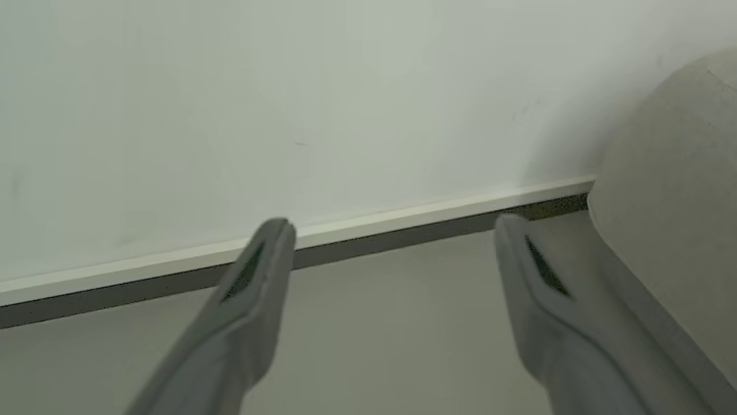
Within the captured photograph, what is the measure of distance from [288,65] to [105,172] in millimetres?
216

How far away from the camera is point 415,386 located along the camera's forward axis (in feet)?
1.871

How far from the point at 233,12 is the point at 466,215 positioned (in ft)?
1.385

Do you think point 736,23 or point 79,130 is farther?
point 736,23

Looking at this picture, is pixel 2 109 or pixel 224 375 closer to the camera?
pixel 224 375

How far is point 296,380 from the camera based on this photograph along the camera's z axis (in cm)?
56.9

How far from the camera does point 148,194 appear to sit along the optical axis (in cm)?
54.3

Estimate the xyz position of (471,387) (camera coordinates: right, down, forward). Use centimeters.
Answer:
(11.8, 20.5, 57.1)

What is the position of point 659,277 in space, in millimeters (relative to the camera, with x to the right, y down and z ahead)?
(317, 76, 529)

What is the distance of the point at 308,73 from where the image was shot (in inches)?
19.94

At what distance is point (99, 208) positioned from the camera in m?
0.534

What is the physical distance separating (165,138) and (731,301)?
1.869 ft

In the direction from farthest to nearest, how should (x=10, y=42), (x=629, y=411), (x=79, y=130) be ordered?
(x=79, y=130)
(x=10, y=42)
(x=629, y=411)

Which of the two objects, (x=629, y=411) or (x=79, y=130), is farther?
(x=79, y=130)

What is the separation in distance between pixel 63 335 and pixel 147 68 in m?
0.352

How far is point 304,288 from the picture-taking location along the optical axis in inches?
26.26

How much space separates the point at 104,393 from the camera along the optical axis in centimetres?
54.6

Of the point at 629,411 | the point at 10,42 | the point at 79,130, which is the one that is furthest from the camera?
the point at 79,130

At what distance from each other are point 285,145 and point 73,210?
230 mm

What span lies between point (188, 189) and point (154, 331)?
0.187 m

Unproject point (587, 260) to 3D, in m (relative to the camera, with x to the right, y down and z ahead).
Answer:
(0.314, 0.076, 0.704)

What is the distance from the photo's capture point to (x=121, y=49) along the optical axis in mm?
435

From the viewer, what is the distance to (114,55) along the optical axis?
0.437 m
